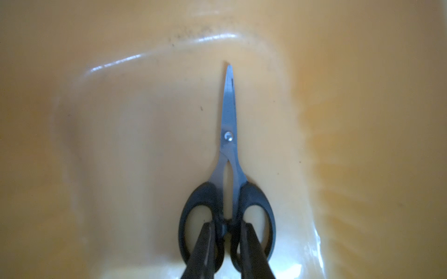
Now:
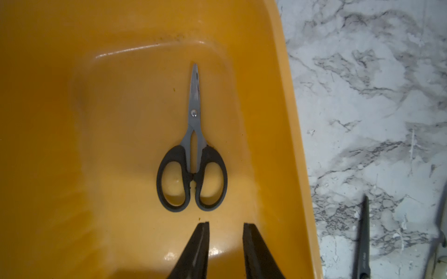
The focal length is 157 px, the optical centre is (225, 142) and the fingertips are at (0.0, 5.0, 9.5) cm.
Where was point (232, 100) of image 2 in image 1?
[281, 112]
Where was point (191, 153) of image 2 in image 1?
[224, 192]
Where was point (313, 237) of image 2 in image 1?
out of view
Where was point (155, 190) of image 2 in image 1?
[175, 249]
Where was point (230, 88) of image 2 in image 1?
[278, 95]
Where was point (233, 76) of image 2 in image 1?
[283, 78]
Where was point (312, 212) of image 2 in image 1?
out of view
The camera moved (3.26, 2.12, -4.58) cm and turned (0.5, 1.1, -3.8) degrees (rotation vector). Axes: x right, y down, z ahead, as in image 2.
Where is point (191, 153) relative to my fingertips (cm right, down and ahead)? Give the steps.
Same point in image 1: (224, 192)
Lens distortion: small
Corrected for the turn = (224, 192) rotated by (-0.5, -1.1, 3.8) degrees = (218, 193)
Parallax in y = 193 − 153 = 40 px
Pixels from centre = 193 − 142 = 51 px
Depth = (focal length × move down − pixels from centre × move ahead) / parallax = (157 × 2.12 − 51 × (-4.58)) / 40 = (332.84 − (-233.58)) / 40 = 566.42 / 40 = 14.2 cm
Right of the camera = (x − centre x) × depth / focal length = (191 − 225) × 14.2 / 157 = -3.1 cm
Down from the camera = (y − centre y) × depth / focal length = (153 − 142) × 14.2 / 157 = 1.0 cm
From the fingertips = (right, down, depth) − fingertips = (-3.1, 1.0, 14.2) − (0.0, 5.0, 9.5) = (-3.1, -4.0, 4.7) cm
Between the fingers? no
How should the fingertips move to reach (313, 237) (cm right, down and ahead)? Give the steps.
Same point in image 1: out of view, so can't triangulate
Depth by eye ≈ 8.3 cm
Right of the camera ≈ 4.7 cm
Down from the camera ≈ 4.7 cm
From the fingertips = (right, down, depth) − fingertips = (4.7, 4.7, 8.3) − (0.0, 5.0, 9.5) = (4.7, -0.3, -1.2) cm
Between the fingers? maybe
